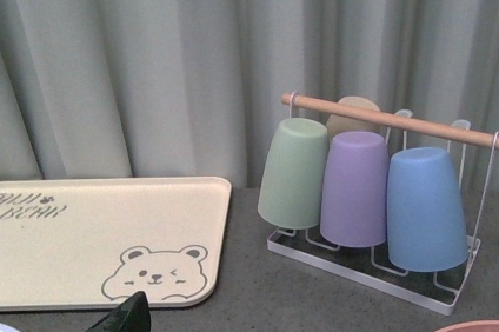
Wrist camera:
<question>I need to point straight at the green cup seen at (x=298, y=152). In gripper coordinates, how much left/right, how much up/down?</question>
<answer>Left: 6 mm and down: 132 mm</answer>
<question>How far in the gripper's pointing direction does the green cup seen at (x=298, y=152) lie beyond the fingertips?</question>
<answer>Approximately 367 mm</answer>
